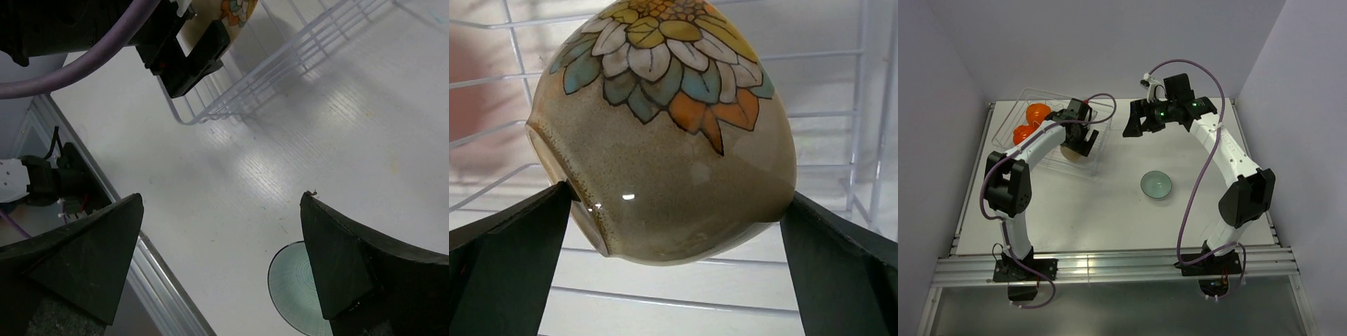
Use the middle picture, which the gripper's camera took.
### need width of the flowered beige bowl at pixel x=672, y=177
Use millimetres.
71

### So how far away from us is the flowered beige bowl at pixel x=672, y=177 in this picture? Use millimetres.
103

